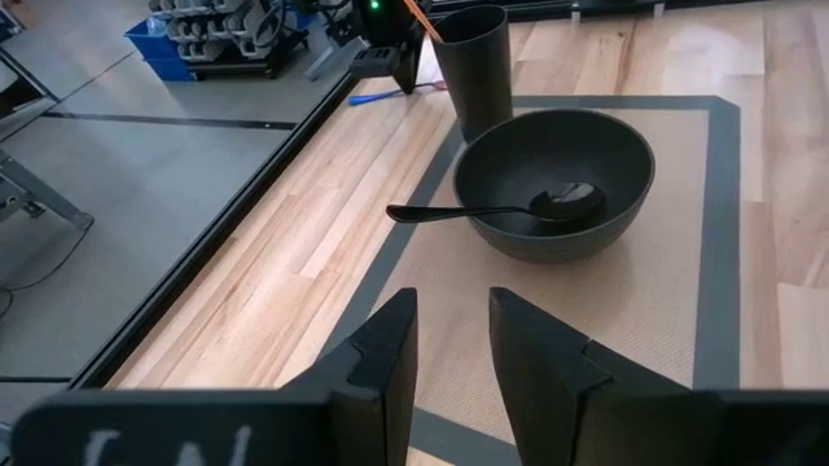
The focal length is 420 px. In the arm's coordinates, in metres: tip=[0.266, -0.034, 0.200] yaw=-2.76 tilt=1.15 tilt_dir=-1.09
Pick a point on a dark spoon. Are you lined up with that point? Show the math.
Dark spoon: at (560, 206)
Going straight down, the gripper lands: below the picture
Gap right in the picture ≈ 0.076 m
Gap up in the picture ≈ 0.206 m
Picture right, in the arm's axes = (cos(yaw), sin(yaw)) = (cos(-2.76), sin(-2.76)) = (-0.928, -0.372)
Picture up, in the arm's axes = (-sin(yaw), cos(yaw)) = (0.372, -0.928)
Move = gap right × picture right + gap up × picture up = 0.076 × (-0.928, -0.372) + 0.206 × (0.372, -0.928) = (0.006, -0.219) m
New position = tip + move = (0.266, -0.034) + (0.006, -0.219) = (0.272, -0.253) m
Distance to move = √(0.006² + (-0.219)²) = 0.219 m
Lined up (within 0.02 m)? 0.219 ≥ 0.02, so no
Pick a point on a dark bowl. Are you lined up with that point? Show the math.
Dark bowl: at (551, 148)
Going straight down, the gripper lands: below the picture
Gap right in the picture ≈ 0.083 m
Gap up in the picture ≈ 0.268 m
Picture right, in the arm's axes = (cos(yaw), sin(yaw)) = (cos(-2.76), sin(-2.76)) = (-0.928, -0.372)
Picture up, in the arm's axes = (-sin(yaw), cos(yaw)) = (0.372, -0.928)
Move = gap right × picture right + gap up × picture up = 0.083 × (-0.928, -0.372) + 0.268 × (0.372, -0.928) = (0.023, -0.280) m
New position = tip + move = (0.266, -0.034) + (0.023, -0.280) = (0.289, -0.314) m
Distance to move = √(0.023² + (-0.280)²) = 0.281 m
Lined up (within 0.02 m)? 0.281 ≥ 0.02, so no
